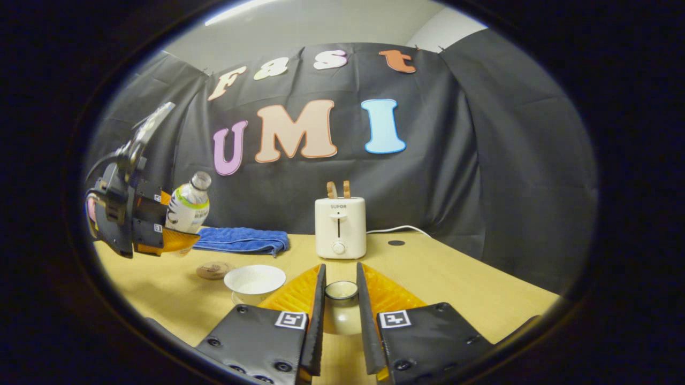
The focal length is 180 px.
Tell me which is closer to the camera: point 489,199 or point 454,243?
point 489,199

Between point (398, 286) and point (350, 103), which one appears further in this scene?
point (350, 103)

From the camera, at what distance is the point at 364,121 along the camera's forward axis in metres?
0.70

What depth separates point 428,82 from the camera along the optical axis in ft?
2.09

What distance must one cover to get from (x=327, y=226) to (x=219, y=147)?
2.721 ft

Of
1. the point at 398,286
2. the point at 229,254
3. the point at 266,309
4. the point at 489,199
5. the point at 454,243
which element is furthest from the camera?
the point at 454,243

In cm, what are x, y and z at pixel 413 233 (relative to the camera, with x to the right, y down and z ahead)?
(28.9, 17.2, 65.2)

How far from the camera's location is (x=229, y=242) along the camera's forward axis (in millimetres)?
422

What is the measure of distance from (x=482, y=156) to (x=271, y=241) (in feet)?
2.82

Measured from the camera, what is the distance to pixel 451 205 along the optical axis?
1.986 feet

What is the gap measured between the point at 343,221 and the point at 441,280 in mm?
265

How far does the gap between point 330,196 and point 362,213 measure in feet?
0.44

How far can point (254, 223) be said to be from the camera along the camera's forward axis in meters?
0.75

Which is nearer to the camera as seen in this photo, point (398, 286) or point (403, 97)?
point (398, 286)

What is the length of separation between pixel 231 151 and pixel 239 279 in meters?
0.82

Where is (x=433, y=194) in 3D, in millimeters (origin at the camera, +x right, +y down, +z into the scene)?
(365, -11, 630)

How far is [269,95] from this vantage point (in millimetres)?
728

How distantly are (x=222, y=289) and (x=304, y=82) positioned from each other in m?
1.04

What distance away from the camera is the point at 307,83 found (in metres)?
0.73

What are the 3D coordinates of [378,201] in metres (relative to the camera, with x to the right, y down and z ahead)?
(0.141, 0.024, 0.681)

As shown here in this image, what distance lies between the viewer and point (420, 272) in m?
0.30

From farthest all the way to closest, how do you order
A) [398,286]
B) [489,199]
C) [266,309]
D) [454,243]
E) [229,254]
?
[454,243] > [489,199] > [229,254] > [398,286] > [266,309]

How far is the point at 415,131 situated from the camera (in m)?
0.65
